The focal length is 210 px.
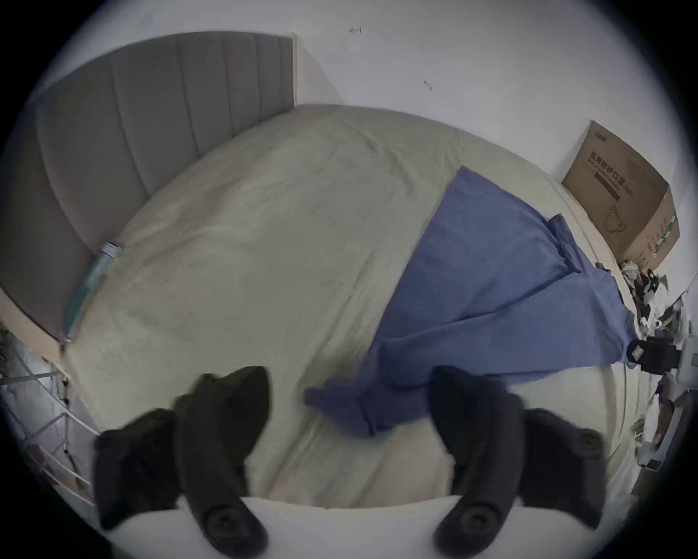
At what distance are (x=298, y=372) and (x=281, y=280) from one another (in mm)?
78

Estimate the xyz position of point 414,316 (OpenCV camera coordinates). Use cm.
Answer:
(5.3, 2.9, 16.2)

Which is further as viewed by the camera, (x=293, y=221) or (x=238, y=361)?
(x=293, y=221)

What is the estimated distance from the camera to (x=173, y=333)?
0.423 feet

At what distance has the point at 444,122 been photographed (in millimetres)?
693

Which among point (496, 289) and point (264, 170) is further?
point (264, 170)

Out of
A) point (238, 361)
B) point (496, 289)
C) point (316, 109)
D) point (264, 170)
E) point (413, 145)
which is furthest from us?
point (316, 109)

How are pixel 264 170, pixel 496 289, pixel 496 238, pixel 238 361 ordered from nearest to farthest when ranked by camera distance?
pixel 238 361
pixel 496 289
pixel 496 238
pixel 264 170

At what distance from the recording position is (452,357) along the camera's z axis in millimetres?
149

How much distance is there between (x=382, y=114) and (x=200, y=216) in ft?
2.455

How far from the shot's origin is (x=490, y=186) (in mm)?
329

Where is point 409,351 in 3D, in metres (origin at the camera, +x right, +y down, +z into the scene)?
(0.045, 0.053, 0.144)

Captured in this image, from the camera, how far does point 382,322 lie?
6.19 inches

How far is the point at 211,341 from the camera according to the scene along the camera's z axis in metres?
0.132

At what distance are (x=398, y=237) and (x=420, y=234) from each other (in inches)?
1.11

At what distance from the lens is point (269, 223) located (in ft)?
0.694

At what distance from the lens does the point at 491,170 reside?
0.397 metres

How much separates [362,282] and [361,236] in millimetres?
57

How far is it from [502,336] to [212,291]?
27.2 centimetres

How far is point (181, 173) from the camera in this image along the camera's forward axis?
30.0cm

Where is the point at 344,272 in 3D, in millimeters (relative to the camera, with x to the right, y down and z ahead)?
(-4, -7, 180)

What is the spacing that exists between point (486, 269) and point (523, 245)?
118 millimetres

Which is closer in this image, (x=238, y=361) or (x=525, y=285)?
(x=238, y=361)
